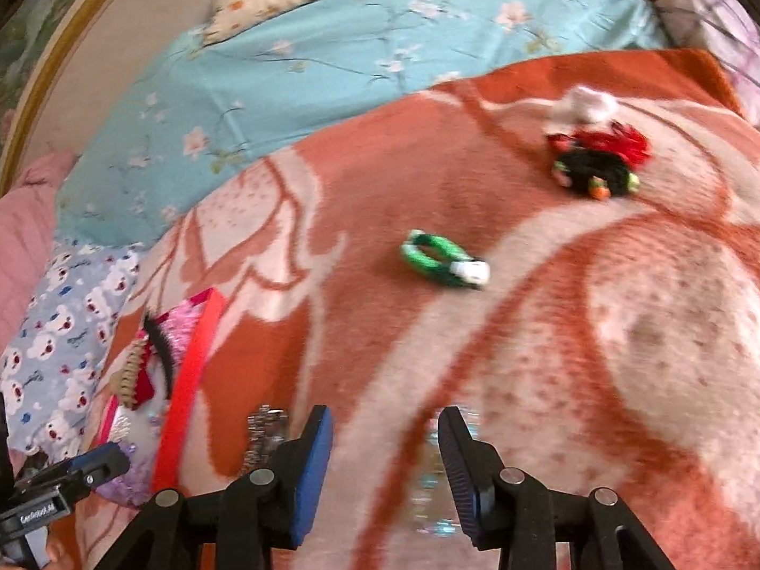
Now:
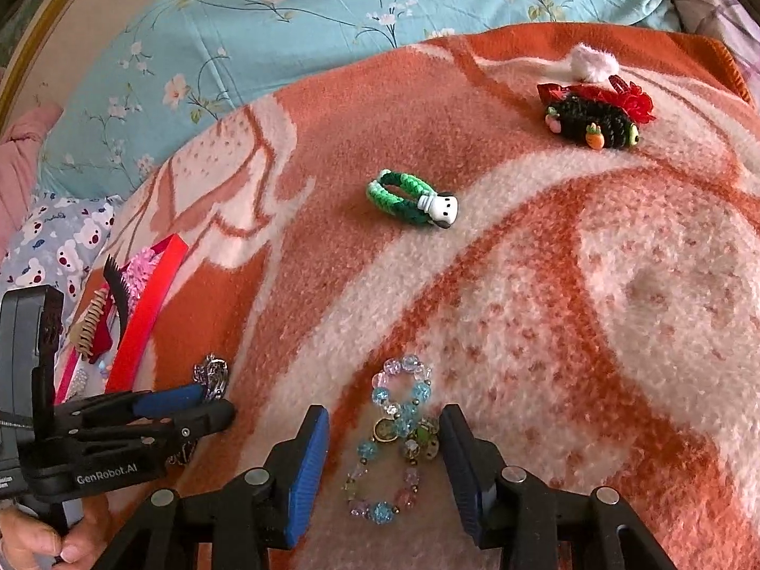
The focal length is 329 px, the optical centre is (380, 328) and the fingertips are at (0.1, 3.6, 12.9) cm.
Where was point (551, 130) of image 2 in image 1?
[560, 184]
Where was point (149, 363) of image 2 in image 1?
[201, 412]
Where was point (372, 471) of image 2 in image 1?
[433, 498]
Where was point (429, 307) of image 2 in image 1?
[470, 361]
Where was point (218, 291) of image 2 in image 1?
[263, 343]
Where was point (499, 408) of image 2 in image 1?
[529, 439]
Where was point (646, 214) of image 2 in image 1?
[644, 263]
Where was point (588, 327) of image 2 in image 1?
[598, 370]
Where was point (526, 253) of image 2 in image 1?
[546, 310]
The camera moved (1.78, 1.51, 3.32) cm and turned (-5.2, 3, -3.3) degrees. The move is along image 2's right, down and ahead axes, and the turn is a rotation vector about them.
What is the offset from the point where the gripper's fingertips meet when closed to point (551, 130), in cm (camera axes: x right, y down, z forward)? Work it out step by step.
Same point in image 1: (560, 184)
Lens distortion: too large to triangulate
Estimated depth ≈ 18.4 cm
Right of the camera ≈ 12.5 cm
Down from the camera ≈ -14.5 cm
Offset = (right, down, depth) - fingertips = (12.5, -14.5, 18.4) - (0.1, 3.6, 12.9) = (12.4, -18.1, 5.5) cm
Would closing now pinch that exact spot? no
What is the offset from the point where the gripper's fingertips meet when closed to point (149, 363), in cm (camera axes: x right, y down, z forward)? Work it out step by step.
Same point in image 1: (201, 412)
Lens distortion: too large to triangulate
Estimated depth ≈ 26.3 cm
Right of the camera ≈ -22.6 cm
Down from the camera ≈ 3.4 cm
Offset = (right, down, depth) - fingertips = (-22.6, 3.4, 26.3) - (0.1, 3.6, 12.9) = (-22.7, -0.2, 13.4) cm
Would closing now pinch that exact spot? no
